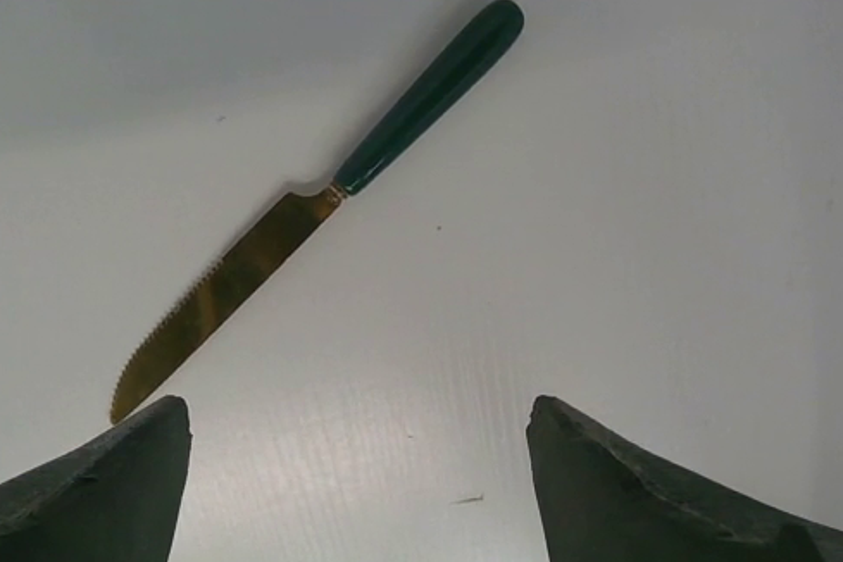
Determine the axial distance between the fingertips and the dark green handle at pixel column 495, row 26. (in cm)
13.1 cm.
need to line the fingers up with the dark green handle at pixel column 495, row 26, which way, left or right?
Right.
